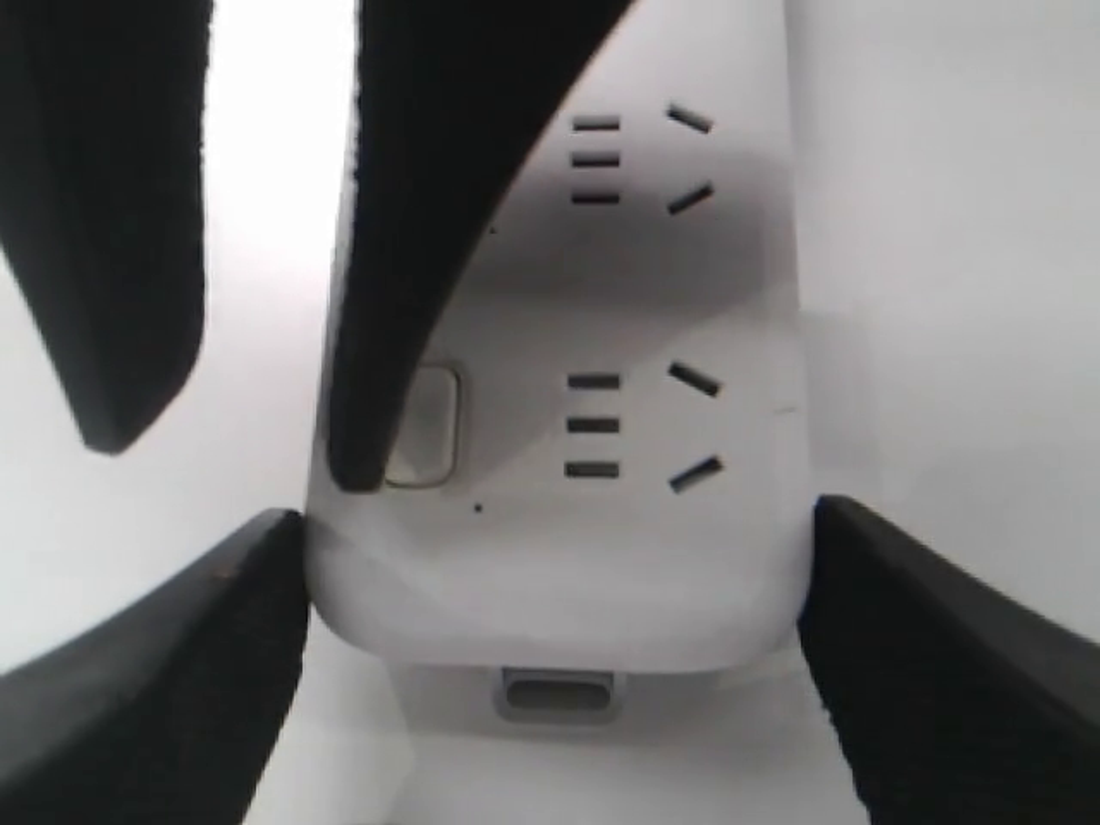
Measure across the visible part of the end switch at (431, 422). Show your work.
Physical size ≈ 1.7 cm
Endpoints: (416, 486), (446, 365)
Size in the image = √((446 − 416)² + (486 − 365)²) = 125 px
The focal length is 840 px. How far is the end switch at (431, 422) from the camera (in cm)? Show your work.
Distance = focal length × physical size ÷ size in the image = 840 × 1.7 ÷ 125 = 11.4 cm
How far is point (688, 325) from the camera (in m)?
0.118
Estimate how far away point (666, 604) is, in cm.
10.8
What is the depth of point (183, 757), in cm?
6.8
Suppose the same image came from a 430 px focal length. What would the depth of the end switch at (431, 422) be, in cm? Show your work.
Distance = focal length × physical size ÷ size in the image = 430 × 1.7 ÷ 125 = 5.8 cm
